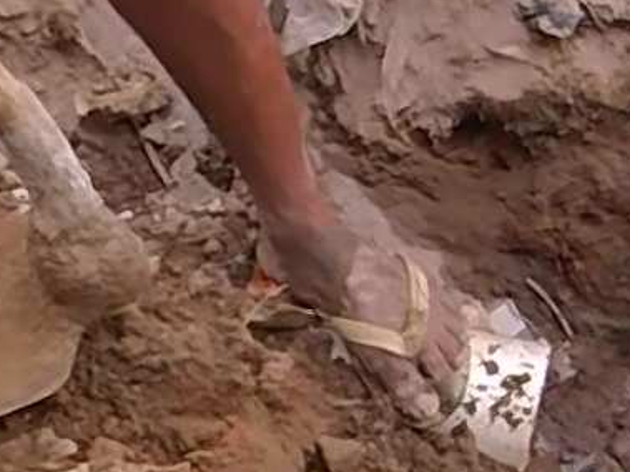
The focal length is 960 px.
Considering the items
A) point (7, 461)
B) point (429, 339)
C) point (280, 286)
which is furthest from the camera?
point (280, 286)

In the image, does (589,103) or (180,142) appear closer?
(589,103)

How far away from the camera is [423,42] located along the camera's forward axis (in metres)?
0.795

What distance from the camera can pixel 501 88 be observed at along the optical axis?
0.779 meters

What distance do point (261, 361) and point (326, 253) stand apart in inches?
4.30

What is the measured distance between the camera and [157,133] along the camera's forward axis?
897 mm

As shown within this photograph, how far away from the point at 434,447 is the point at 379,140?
268 mm

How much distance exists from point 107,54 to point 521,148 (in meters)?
0.388

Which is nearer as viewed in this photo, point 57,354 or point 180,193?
point 57,354

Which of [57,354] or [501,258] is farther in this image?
[501,258]

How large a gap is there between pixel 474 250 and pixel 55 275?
1.314ft

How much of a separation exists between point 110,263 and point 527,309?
1.395ft

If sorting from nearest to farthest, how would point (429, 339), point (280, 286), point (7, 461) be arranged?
1. point (7, 461)
2. point (429, 339)
3. point (280, 286)

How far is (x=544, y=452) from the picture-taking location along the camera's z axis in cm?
86.9

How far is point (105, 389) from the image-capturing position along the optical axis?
66.7cm

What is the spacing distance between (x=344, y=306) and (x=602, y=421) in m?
0.298

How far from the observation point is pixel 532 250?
860 mm

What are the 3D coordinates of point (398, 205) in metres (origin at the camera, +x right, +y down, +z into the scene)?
(0.076, -0.028, 0.863)

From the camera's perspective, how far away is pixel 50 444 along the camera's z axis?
0.641 meters

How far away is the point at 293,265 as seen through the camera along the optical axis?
78.2cm

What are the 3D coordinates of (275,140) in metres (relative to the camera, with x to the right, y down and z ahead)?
(-0.029, -0.072, 0.726)

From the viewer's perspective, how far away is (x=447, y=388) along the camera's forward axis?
760mm

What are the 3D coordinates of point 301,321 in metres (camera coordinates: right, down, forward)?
(-0.010, 0.072, 0.809)
